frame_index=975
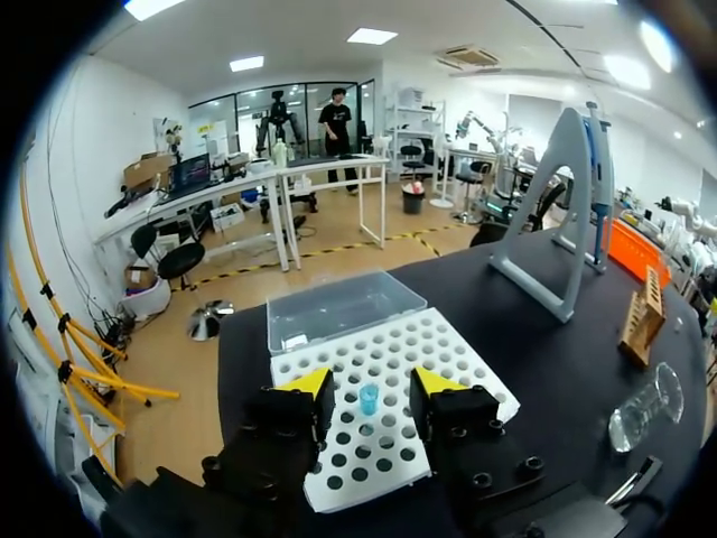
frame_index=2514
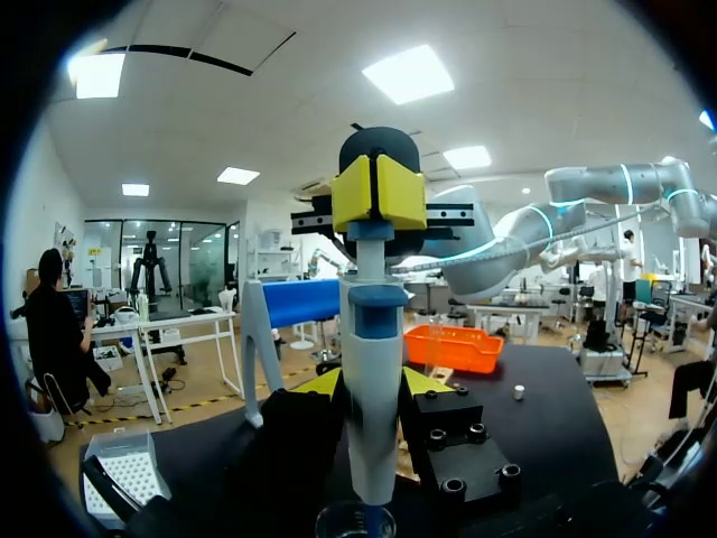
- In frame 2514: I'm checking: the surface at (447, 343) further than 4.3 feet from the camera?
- no
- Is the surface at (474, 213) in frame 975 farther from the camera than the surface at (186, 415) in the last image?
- yes
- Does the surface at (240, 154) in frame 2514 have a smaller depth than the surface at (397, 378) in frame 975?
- no
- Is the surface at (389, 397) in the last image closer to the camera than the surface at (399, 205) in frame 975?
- yes
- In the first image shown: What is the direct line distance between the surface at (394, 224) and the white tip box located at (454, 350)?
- 7.7 feet
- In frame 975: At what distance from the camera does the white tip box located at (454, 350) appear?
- 0.5 feet
